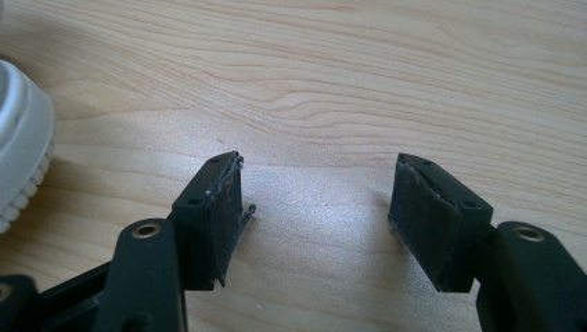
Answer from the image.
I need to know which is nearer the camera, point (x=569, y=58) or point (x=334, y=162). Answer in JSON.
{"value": "point (x=334, y=162)"}
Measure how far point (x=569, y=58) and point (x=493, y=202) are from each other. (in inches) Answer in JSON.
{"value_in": 3.9}
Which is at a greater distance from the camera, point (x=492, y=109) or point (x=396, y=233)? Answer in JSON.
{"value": "point (x=492, y=109)"}
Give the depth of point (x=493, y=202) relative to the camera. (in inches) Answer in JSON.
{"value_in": 4.3}
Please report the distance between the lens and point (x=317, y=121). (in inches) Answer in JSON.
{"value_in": 5.0}
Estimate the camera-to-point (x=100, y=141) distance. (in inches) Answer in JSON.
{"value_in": 4.8}
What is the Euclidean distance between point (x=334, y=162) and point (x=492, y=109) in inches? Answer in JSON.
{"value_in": 3.0}
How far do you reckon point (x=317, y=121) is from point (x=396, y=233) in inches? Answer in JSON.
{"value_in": 2.1}
